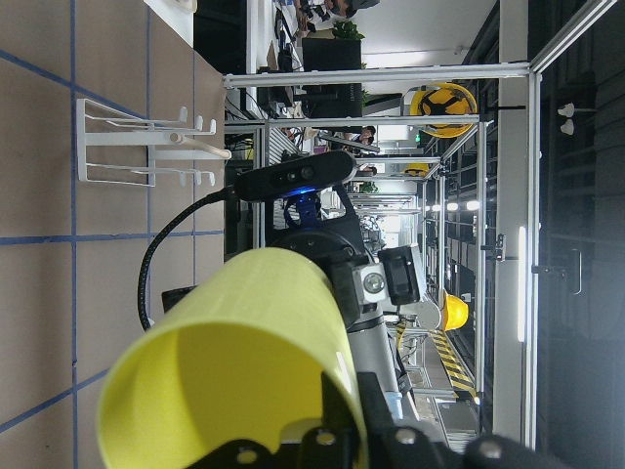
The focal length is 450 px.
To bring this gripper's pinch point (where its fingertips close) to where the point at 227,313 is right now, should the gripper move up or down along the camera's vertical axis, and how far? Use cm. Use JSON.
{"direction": "up", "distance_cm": 3.6}

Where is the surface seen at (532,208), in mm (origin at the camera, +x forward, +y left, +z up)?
(1389, -667, 85)

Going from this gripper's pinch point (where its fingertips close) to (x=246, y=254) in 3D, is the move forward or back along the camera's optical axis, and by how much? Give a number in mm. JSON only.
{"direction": "forward", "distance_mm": 41}

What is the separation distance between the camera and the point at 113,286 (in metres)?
0.829

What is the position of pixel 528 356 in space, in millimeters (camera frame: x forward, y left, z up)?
(1420, -670, -376)

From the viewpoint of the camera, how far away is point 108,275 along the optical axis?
814mm

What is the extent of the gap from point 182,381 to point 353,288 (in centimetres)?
9.7

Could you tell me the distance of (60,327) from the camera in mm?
689

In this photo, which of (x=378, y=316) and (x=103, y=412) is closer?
(x=103, y=412)

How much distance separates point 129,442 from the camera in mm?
141

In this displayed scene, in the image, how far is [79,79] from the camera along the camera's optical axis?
2.375ft

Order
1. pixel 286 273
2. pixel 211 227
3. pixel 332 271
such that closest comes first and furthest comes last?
pixel 286 273, pixel 332 271, pixel 211 227

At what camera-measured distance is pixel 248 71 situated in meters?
2.049

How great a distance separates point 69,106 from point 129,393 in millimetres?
690

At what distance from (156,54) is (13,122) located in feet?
1.502

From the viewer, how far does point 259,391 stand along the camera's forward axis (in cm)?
18.8

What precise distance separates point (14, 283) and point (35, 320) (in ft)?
0.225

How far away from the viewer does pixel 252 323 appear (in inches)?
4.86

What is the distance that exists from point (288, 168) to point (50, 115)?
0.518m

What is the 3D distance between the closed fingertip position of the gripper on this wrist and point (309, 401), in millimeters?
31

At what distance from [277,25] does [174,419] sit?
268.9cm

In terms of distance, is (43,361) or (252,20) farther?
(252,20)

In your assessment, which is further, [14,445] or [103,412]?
[14,445]

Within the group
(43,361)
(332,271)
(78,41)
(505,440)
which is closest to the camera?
(505,440)

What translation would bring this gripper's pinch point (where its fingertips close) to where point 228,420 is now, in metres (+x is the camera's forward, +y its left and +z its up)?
(0.020, 0.047, -0.016)

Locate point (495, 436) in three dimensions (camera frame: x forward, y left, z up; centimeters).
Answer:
(10.9, -4.3, -4.8)

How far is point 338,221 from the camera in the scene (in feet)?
1.080
